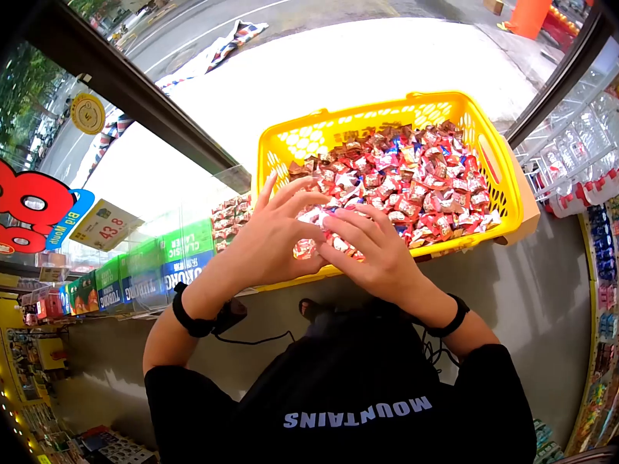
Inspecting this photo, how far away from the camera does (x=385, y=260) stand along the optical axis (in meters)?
0.26

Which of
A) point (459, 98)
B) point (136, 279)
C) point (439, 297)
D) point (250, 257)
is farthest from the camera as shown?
point (136, 279)

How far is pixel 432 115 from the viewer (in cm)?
42.6

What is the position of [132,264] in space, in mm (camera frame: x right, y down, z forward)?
(-746, 125, 788)

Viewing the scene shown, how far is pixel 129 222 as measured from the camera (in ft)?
2.17

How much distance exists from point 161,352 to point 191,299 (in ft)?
0.35

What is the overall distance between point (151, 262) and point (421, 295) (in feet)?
2.94

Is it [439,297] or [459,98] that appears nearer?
[439,297]

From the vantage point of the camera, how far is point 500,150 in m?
0.32

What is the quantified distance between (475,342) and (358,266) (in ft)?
0.86

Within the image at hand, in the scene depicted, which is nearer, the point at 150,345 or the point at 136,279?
the point at 150,345

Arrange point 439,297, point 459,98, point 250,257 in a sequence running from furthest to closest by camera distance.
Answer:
point 459,98 → point 439,297 → point 250,257

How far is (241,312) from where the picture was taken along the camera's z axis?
0.32 meters

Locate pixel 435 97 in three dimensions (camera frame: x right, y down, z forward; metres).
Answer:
(0.255, -0.282, 0.382)

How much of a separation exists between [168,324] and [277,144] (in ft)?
1.30

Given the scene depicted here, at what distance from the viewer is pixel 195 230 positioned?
727mm

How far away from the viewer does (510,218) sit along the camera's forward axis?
12.50 inches

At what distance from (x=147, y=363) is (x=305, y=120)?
1.674 ft

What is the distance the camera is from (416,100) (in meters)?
0.39

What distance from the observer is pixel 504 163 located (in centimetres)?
31.6

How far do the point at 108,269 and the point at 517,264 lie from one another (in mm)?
2787

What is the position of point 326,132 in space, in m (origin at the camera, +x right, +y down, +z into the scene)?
(0.035, -0.213, 0.472)

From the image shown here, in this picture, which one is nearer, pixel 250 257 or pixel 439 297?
pixel 250 257
